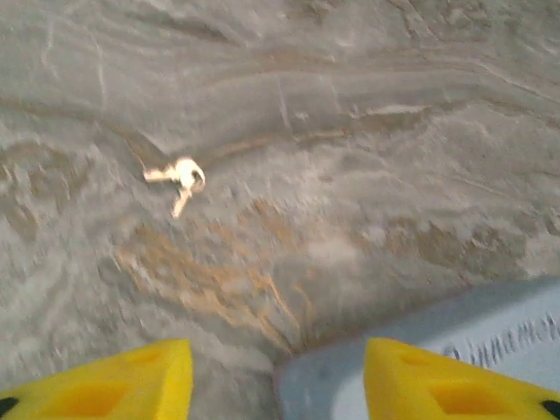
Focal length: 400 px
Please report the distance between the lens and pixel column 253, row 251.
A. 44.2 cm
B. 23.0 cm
B. 23.0 cm
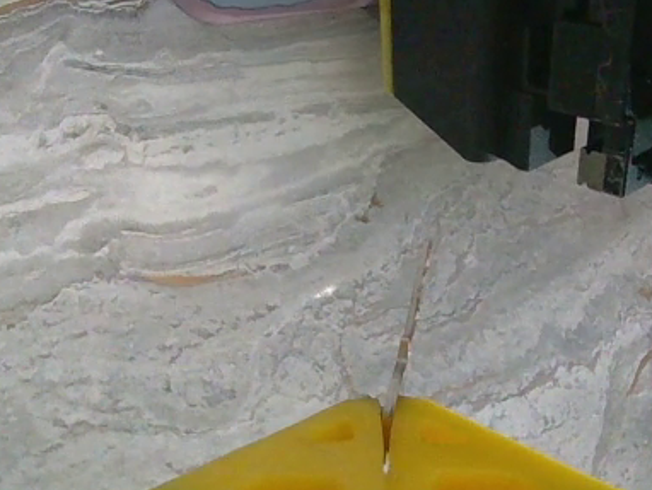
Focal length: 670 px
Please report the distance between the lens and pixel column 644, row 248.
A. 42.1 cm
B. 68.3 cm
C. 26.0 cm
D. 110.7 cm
C. 26.0 cm
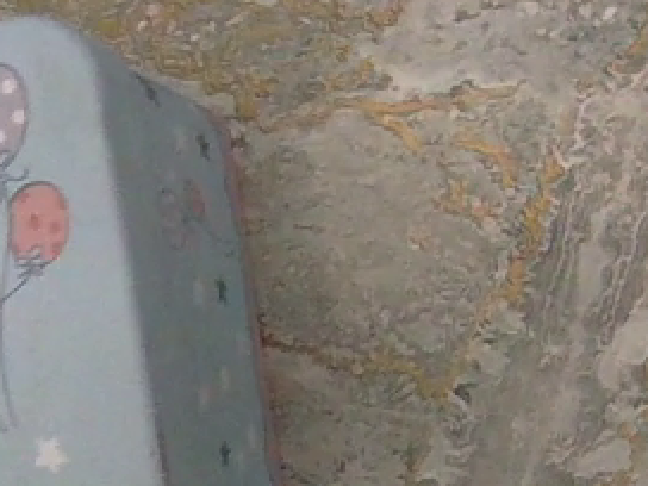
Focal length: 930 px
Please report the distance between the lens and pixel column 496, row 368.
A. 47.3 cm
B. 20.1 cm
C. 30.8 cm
B. 20.1 cm
